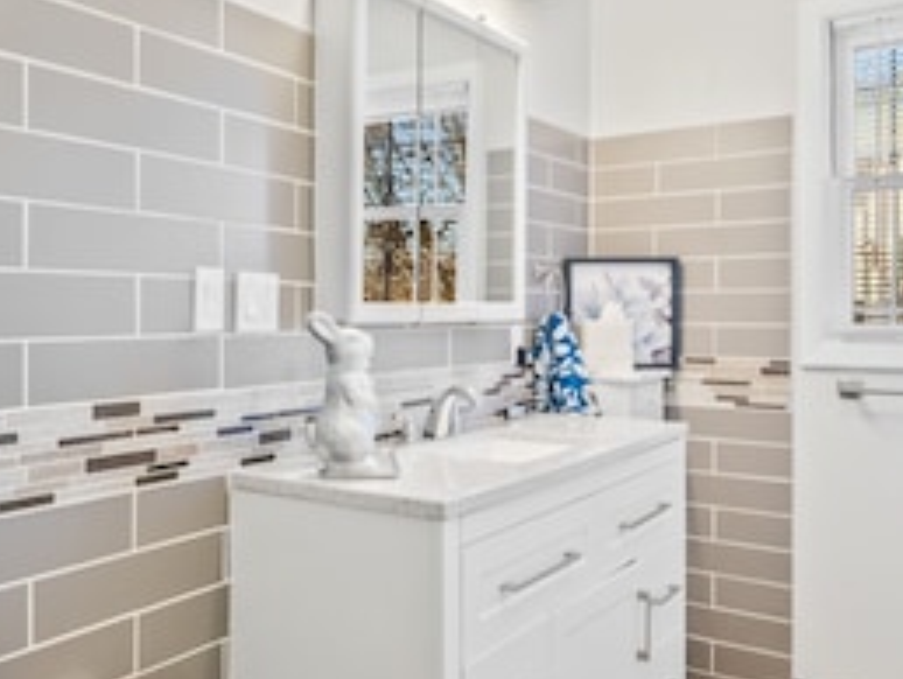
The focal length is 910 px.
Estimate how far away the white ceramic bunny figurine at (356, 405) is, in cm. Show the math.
Endpoints: (323, 312), (353, 479)
True span ≈ 31.0 cm
Span in the image = √((353 - 323)² + (479 - 312)²) = 170 px
Distance = focal length × true span / span in the image = 910 × 31.0 / 170 = 165.9 cm
